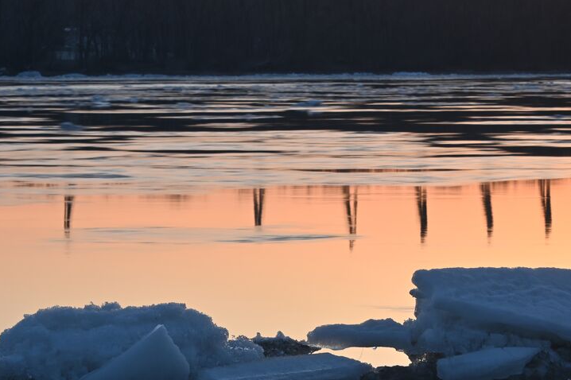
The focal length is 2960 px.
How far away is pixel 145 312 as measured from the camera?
1280 cm

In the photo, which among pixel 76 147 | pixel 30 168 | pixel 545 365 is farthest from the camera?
pixel 76 147

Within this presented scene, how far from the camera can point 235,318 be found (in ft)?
50.5

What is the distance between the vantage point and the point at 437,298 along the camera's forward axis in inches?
527

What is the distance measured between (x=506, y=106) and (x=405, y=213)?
4725 cm

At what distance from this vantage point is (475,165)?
35.1 meters

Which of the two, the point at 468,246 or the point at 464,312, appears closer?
the point at 464,312

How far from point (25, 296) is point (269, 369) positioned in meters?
4.42

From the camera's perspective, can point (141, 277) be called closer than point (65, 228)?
Yes

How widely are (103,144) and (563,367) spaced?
30761 mm

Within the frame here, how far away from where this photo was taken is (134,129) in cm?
5196

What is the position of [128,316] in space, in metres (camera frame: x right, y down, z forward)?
(-0.68, 0.55, 12.77)

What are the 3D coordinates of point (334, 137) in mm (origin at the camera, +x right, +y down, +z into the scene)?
(761, -810, 46125)

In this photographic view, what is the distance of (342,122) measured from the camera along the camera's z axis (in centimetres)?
5554

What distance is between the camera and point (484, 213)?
24992 millimetres

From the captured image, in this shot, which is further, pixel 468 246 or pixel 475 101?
pixel 475 101

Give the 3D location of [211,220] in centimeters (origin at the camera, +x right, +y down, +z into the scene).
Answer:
(-60, 25, 2425)

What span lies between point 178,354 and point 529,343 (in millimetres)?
1940

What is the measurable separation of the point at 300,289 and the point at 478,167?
17.7m

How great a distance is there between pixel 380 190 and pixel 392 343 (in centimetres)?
1524

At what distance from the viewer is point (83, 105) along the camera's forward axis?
73.0 m

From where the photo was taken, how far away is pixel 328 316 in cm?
1546

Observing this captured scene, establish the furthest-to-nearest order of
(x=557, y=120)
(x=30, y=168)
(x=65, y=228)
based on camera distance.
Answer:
1. (x=557, y=120)
2. (x=30, y=168)
3. (x=65, y=228)
